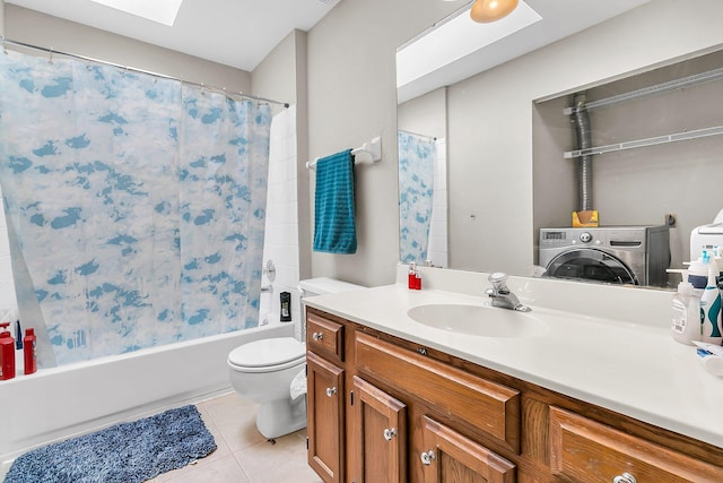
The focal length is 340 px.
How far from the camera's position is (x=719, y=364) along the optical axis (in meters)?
0.62

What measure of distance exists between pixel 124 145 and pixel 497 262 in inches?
82.1

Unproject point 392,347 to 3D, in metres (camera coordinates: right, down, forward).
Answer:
(0.09, 0.32, 1.01)

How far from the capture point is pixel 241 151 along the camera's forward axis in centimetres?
236

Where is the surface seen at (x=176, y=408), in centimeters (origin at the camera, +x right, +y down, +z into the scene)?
(-111, 101, 204)

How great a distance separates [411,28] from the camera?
1.65m

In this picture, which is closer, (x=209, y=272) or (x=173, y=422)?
(x=173, y=422)

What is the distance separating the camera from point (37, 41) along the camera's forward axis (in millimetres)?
2182

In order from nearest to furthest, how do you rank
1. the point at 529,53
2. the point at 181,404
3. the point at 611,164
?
the point at 611,164 → the point at 529,53 → the point at 181,404

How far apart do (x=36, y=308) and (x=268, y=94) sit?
2.09m

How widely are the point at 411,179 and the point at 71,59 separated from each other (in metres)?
1.90

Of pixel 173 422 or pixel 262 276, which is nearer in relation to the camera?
pixel 173 422

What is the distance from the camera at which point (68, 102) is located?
178cm

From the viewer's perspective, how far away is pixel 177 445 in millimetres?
1716

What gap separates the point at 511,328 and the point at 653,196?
56cm

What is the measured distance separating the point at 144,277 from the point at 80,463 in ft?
3.05

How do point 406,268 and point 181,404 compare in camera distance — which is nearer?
point 406,268

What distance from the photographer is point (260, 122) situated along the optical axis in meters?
2.44

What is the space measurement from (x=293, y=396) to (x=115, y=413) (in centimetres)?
106

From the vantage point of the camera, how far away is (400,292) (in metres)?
1.51

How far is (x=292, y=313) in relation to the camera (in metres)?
2.61

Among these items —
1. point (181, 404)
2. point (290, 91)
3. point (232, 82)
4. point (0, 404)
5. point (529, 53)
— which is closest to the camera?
point (529, 53)

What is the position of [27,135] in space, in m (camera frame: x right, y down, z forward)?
(-1.67, -0.53, 1.69)
